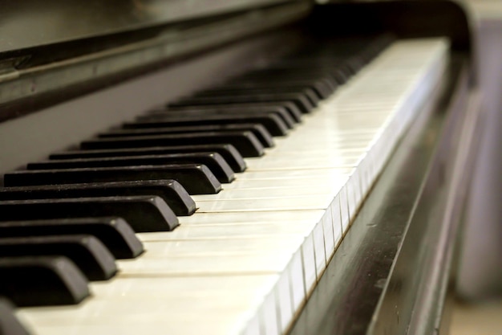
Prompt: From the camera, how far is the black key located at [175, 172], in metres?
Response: It's about 0.458 m away.

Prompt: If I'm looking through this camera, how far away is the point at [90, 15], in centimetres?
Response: 52.3 cm.

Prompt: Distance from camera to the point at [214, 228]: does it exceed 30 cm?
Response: yes

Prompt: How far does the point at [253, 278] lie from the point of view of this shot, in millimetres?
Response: Close to 356 mm.

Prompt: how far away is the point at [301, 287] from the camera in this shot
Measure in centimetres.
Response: I'd say 37.6 cm.

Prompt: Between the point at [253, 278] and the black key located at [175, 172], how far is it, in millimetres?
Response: About 111 mm.

